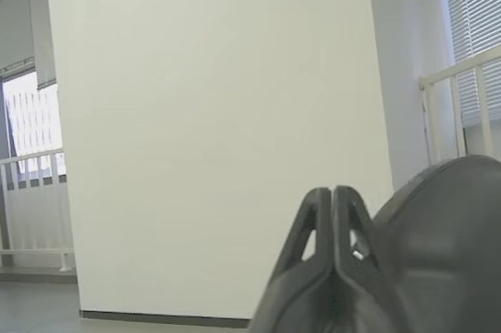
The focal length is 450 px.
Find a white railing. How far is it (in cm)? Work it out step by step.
Pixel: (22, 204)
Edges: (15, 156), (27, 266)
Apparent size = √((27 − 15)² + (266 − 156)²) = 111 px
Actual size ≈ 71.3 cm
Depth = focal length × actual size / apparent size = 450 × 71.3 / 111 = 289.1 cm
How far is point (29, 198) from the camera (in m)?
2.850
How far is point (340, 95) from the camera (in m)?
1.663
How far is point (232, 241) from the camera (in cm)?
186.8
